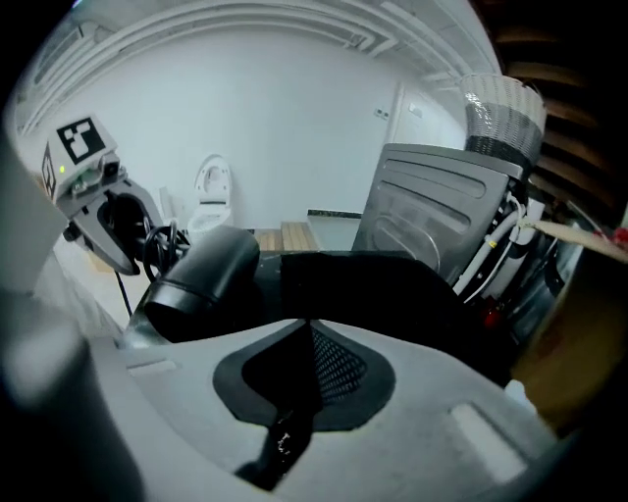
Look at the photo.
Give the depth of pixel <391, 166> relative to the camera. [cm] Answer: 51.2 cm.
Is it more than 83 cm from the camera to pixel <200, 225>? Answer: Yes.
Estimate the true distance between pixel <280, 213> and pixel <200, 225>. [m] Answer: 0.968 m or so.
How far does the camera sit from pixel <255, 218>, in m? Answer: Its depth is about 1.872 m.
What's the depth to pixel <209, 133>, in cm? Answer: Somewhere near 118.7 cm.
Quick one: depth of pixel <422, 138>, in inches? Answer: That's 64.7 in.
